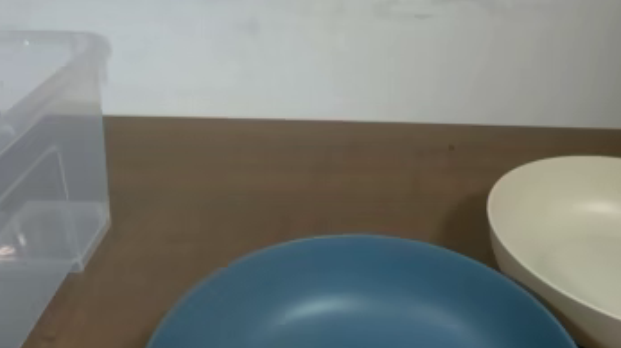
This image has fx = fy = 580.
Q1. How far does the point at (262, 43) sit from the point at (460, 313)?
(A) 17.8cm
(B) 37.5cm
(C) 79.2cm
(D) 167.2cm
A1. B

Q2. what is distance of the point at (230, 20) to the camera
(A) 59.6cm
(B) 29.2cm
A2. A

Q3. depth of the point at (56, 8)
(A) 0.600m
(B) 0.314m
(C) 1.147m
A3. A

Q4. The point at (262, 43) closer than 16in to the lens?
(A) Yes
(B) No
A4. B

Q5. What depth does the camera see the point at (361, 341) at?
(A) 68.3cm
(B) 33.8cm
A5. B

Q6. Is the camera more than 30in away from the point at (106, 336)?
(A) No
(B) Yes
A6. A

